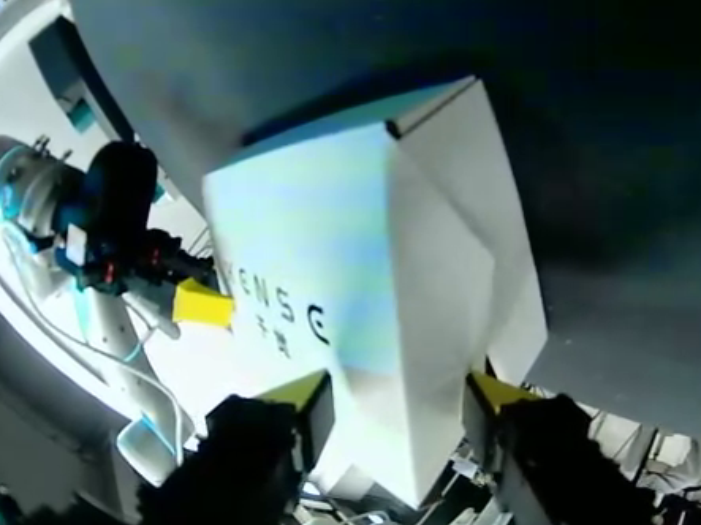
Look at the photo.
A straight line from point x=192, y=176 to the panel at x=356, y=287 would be 45.1cm long.
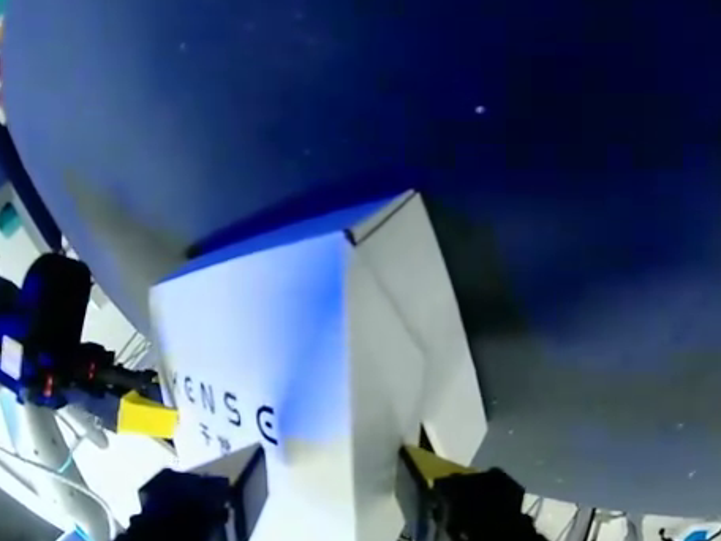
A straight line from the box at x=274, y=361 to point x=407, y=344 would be 4.3cm long.
